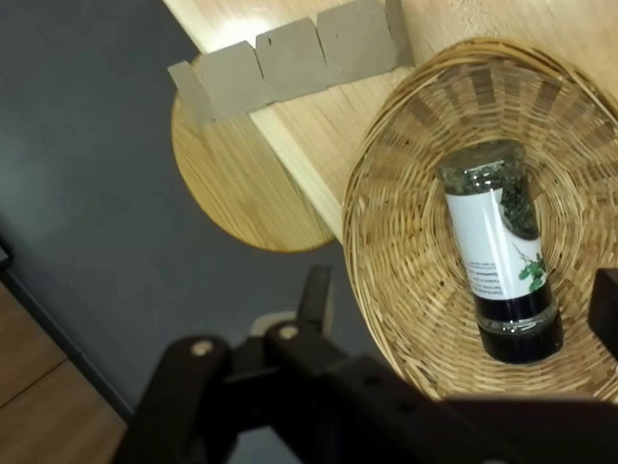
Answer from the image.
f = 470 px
<question>In a list sorted by decreasing x-coordinate, would an object exactly at the image centre come after or before the spice jar at [482, 174]?</question>
<answer>After.</answer>
<question>When the brown basket at [494, 91] is dragged toward the photo's centre, which side of it leads, right or left?</question>
<answer>Left.</answer>
<question>For a grab at the centre of this view, which way would the grab be too far relative to the brown basket at [494, 91], right or left?</question>
<answer>Left.</answer>
